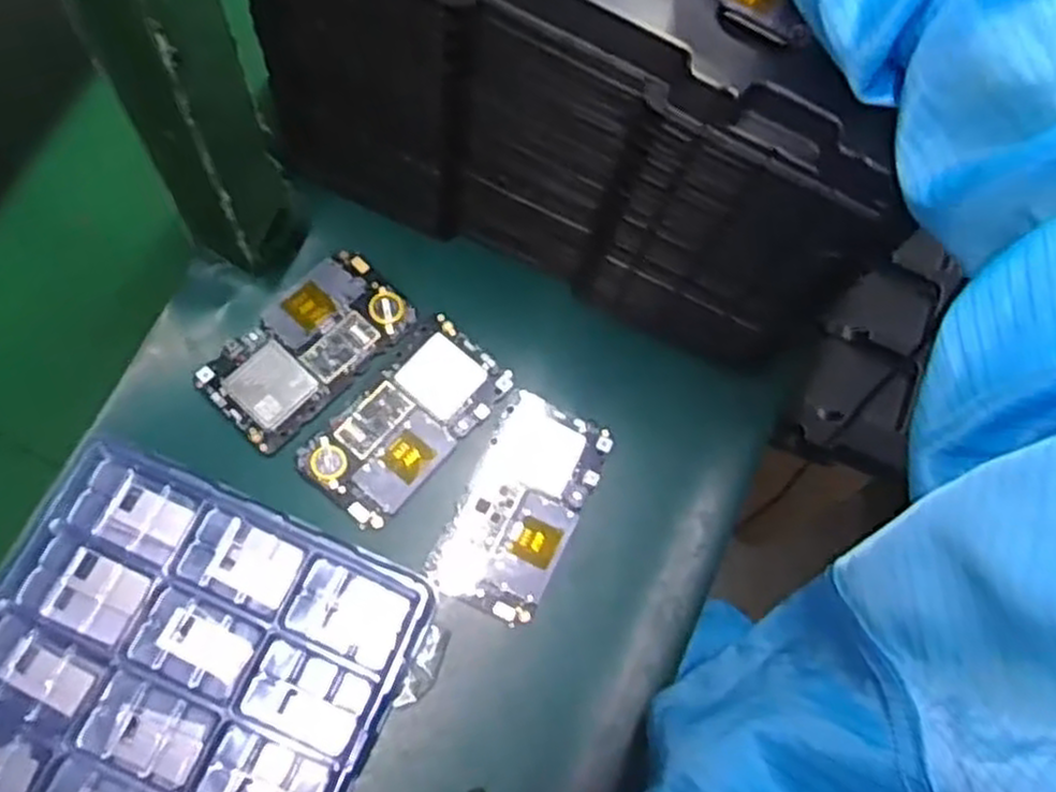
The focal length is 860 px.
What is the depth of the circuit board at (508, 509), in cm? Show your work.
Endpoints: (565, 414), (472, 605)
Physical size: about 12.1 cm
Apparent size = sqrt((565 - 472)^2 + (605 - 414)^2) = 212 px
Depth = focal length * physical size / apparent size = 860 * 12.1 / 212 = 49.1 cm
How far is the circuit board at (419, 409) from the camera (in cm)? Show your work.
Endpoints: (478, 347), (329, 497)
Physical size: about 12.3 cm
Apparent size = sqrt((478 - 329)^2 + (497 - 347)^2) = 211 px
Depth = focal length * physical size / apparent size = 860 * 12.3 / 211 = 50.1 cm
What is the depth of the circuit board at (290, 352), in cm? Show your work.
Endpoints: (224, 415), (379, 275)
Physical size: about 12.3 cm
Apparent size = sqrt((379 - 224)^2 + (415 - 275)^2) = 209 px
Depth = focal length * physical size / apparent size = 860 * 12.3 / 209 = 50.6 cm
